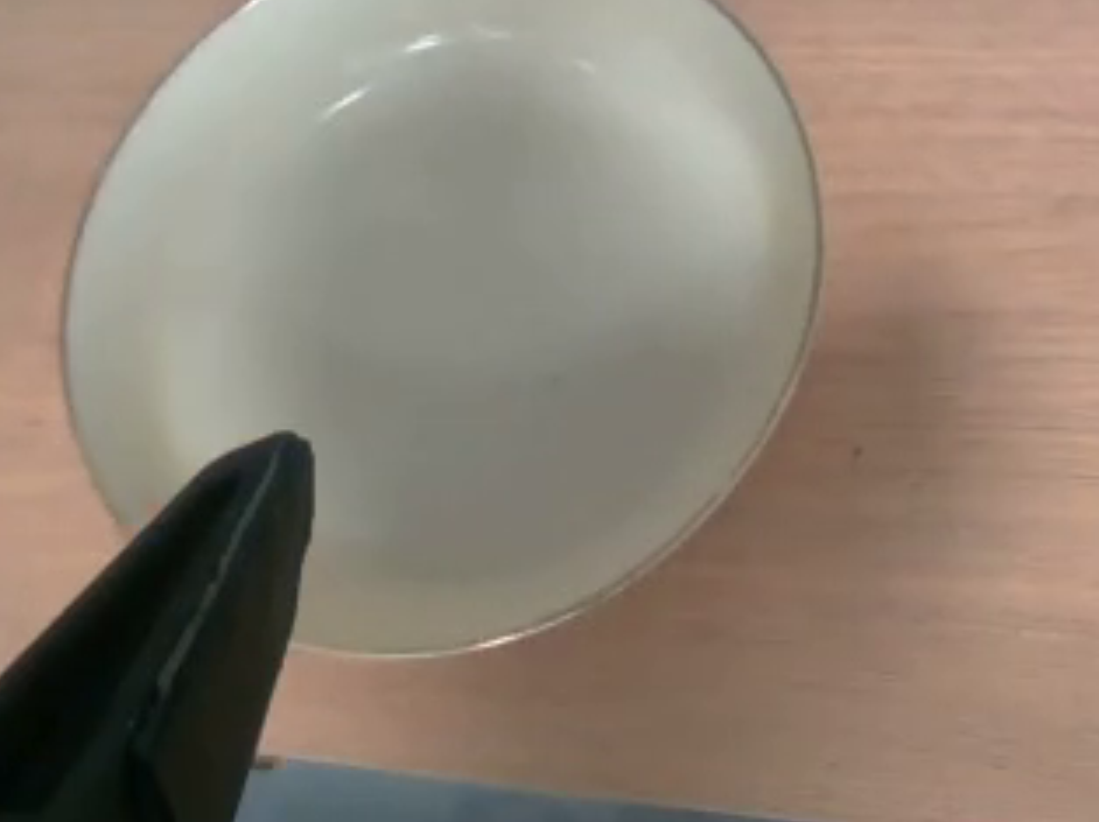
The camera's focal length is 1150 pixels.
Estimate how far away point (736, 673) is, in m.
0.224
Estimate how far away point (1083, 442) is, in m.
0.232
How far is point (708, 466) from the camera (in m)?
0.236
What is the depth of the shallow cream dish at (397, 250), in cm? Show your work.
Physical size ≈ 15.7 cm
Opposite edges: (154, 93), (742, 473)
Size in pixels = √((742 − 154)² + (473 − 93)²) = 700 px
Depth = focal length × physical size ÷ size in pixels = 1150 × 15.7 ÷ 700 = 25.8 cm
